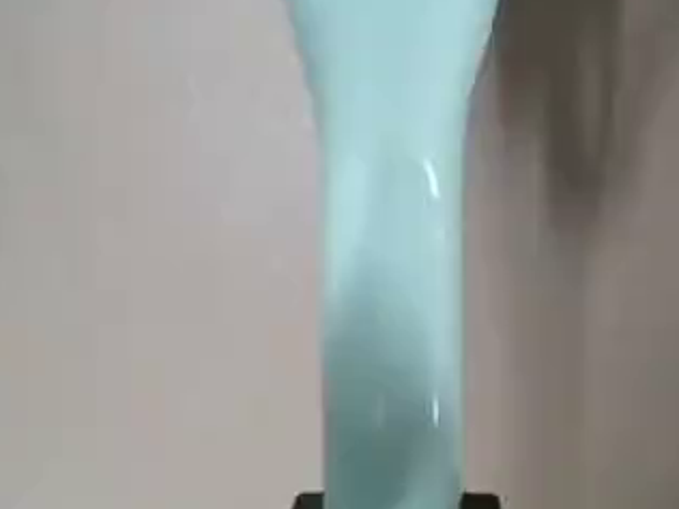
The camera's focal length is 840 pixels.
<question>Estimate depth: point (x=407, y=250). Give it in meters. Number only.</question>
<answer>0.129</answer>
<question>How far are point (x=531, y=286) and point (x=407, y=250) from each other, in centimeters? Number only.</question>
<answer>13.5</answer>
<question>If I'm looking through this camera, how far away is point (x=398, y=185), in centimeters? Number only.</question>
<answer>12.7</answer>
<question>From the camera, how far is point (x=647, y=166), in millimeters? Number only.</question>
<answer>225</answer>
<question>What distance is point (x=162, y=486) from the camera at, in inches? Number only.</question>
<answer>13.3</answer>
